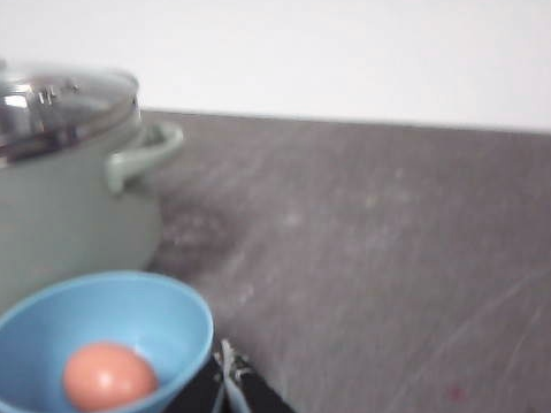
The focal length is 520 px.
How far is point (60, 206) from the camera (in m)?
0.304
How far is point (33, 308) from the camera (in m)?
0.301
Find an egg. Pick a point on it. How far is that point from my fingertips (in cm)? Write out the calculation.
Where the fingertips would meet: pixel (227, 367), depth ≈ 13.4 cm
Egg: pixel (105, 373), depth ≈ 27.5 cm
Forward = object depth - fingertip depth = 27.5 - 13.4 = 14.1 cm
Right of the fingertips ≈ -6.5 cm
Down from the fingertips ≈ 3.0 cm
Straight-line distance = sqrt(forward^2 + right^2 + down^2) = sqrt(14.1^2 + (-6.5)^2 + 3.0^2) = 15.8 cm
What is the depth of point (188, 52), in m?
0.808
